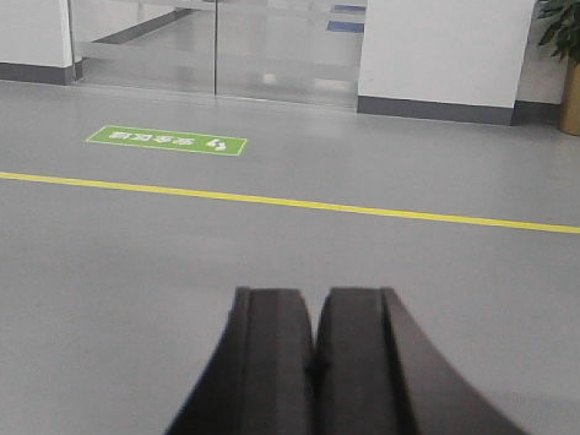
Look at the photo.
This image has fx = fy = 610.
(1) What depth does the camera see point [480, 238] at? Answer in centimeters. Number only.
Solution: 223.1
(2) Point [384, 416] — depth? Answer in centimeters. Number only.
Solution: 9.5
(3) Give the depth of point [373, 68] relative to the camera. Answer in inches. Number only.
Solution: 140.5
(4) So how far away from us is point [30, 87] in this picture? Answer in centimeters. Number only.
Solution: 371.5
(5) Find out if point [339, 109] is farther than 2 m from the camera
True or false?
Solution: True
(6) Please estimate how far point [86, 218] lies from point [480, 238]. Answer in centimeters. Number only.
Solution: 143.0
